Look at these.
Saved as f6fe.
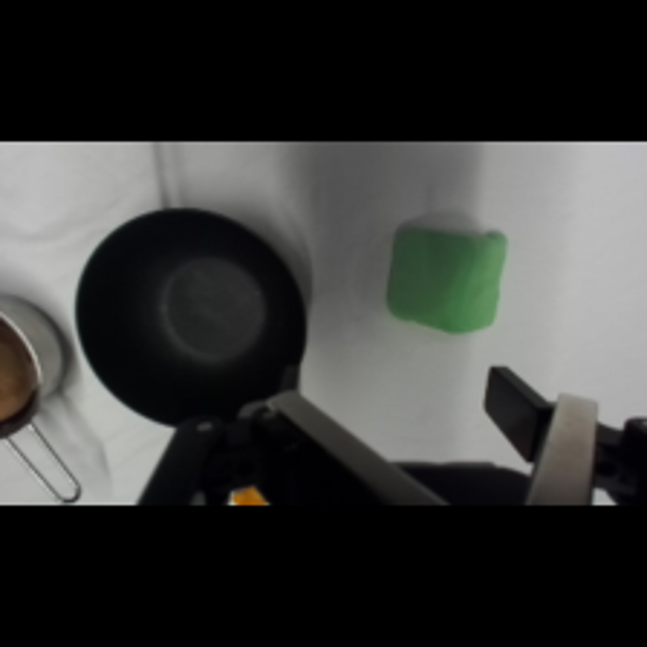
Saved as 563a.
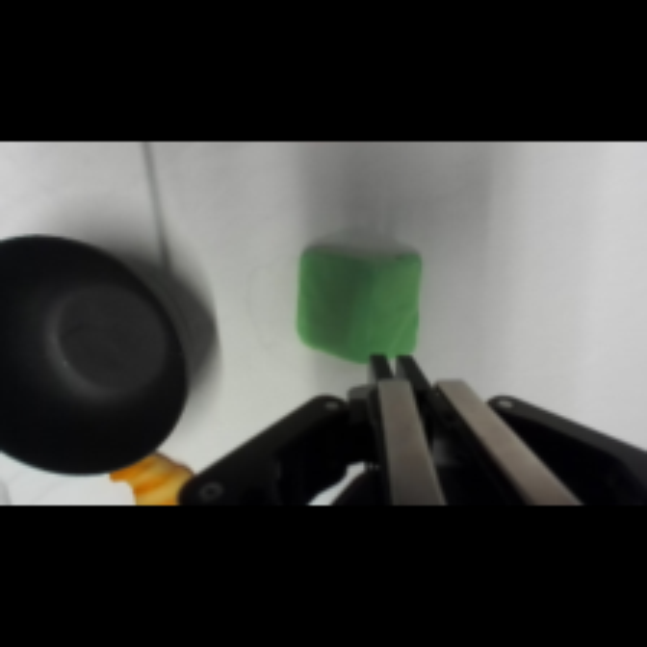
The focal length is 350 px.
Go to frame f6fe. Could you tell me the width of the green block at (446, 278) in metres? 0.088 m
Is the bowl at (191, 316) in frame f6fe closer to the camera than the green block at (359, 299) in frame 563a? no
